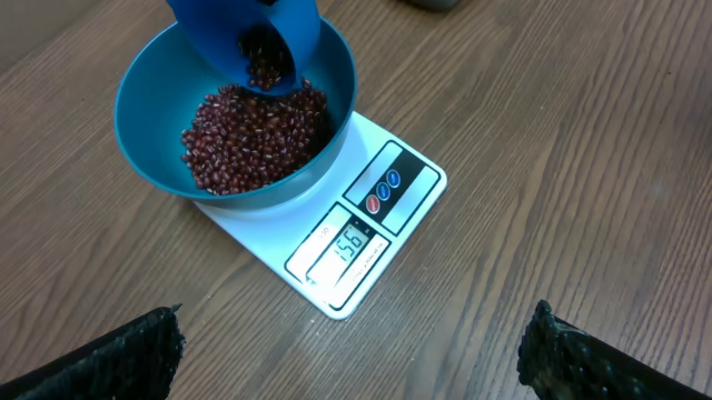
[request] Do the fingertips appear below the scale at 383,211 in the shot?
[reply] yes
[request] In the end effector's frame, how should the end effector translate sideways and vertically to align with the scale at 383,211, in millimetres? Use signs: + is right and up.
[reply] [21, -64]
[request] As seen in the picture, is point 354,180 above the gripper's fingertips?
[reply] yes
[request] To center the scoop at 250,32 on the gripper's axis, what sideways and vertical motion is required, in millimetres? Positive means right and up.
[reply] [-72, 68]
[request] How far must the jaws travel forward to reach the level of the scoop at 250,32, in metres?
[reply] 0.20
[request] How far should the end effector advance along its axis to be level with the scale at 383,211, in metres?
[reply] 0.19
